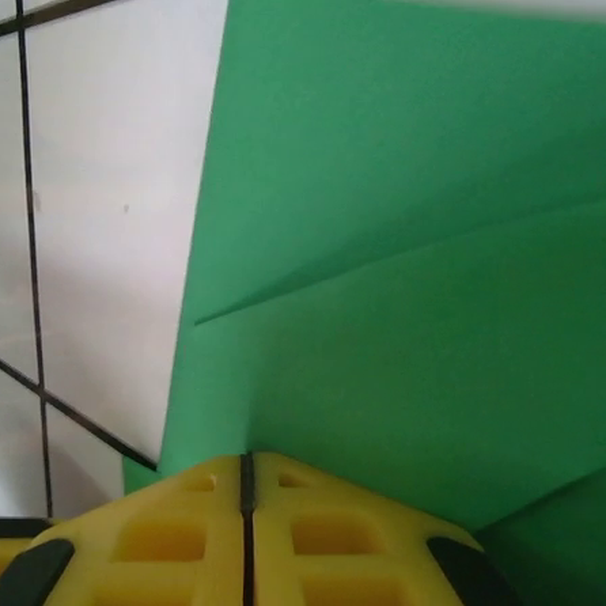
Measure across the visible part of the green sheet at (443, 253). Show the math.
Actual size: about 6.2 cm
Opposite edges: (408, 502), (478, 10)
Apparent size = sqrt((478 - 408)^2 + (502 - 10)^2) = 497 px
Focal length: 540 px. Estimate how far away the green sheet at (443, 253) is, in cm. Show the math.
Distance = focal length * actual size / apparent size = 540 * 6.2 / 497 = 6.7 cm
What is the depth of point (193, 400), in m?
0.104
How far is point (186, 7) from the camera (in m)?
0.092
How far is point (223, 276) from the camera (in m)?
0.094
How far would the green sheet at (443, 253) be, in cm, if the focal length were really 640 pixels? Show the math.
Distance = focal length * actual size / apparent size = 640 * 6.2 / 497 = 8.0 cm
